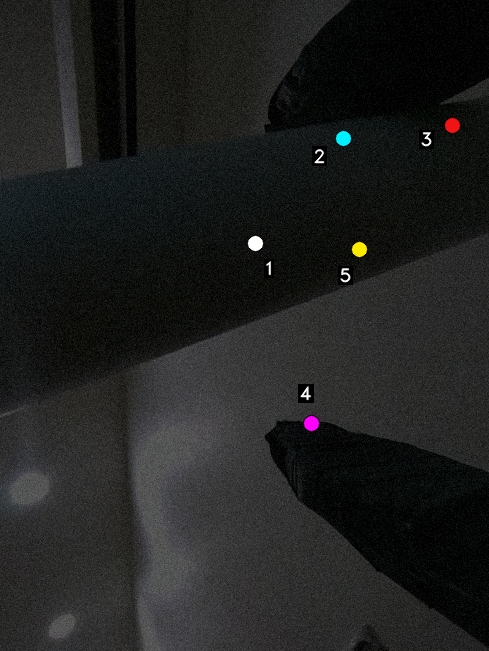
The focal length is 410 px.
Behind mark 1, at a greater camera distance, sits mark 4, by 3.6 centimetres.
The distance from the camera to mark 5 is 7.3 centimetres.
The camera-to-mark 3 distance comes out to 7.7 centimetres.
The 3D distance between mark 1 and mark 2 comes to 2.6 centimetres.
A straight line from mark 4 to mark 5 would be 4.8 centimetres long.
